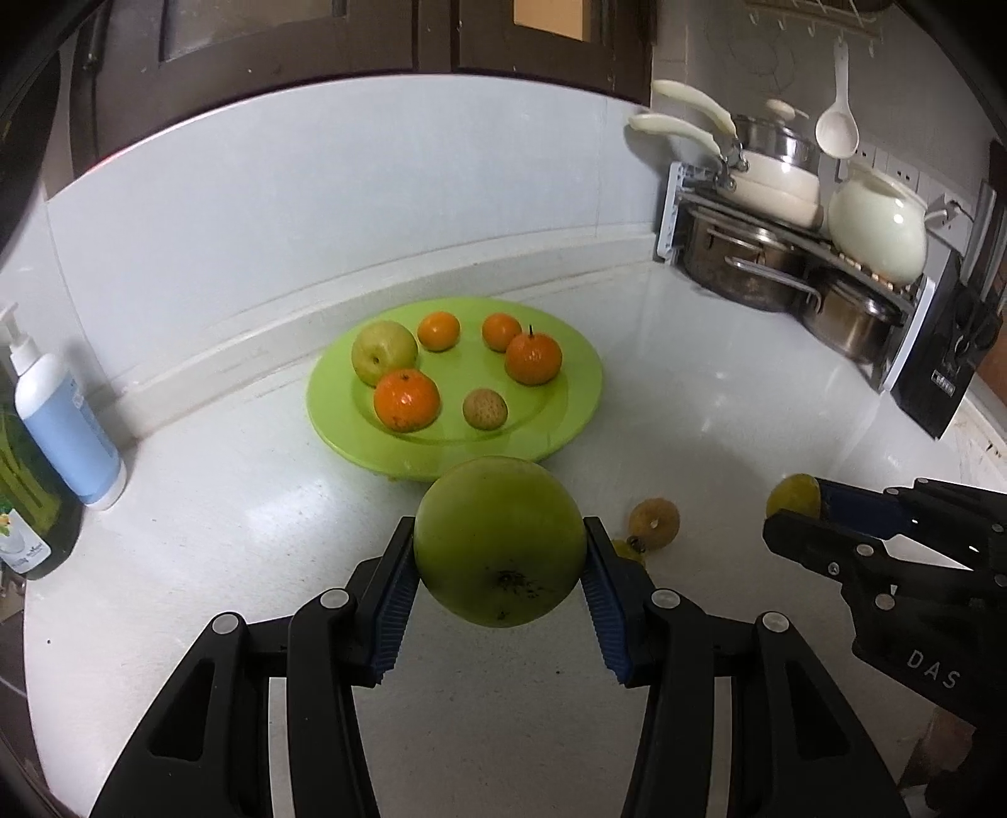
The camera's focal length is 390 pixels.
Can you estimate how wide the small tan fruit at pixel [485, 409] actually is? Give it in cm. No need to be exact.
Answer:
3 centimeters
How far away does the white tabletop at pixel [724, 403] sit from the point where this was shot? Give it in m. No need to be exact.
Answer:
0.29 meters
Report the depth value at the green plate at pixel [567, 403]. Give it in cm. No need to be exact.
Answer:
26 centimeters
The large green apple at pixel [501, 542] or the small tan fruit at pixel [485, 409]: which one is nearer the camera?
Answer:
The large green apple
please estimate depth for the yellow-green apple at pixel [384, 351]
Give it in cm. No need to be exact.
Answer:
26 centimeters
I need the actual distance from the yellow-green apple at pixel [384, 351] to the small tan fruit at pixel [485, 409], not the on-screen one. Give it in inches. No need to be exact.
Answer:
3 inches
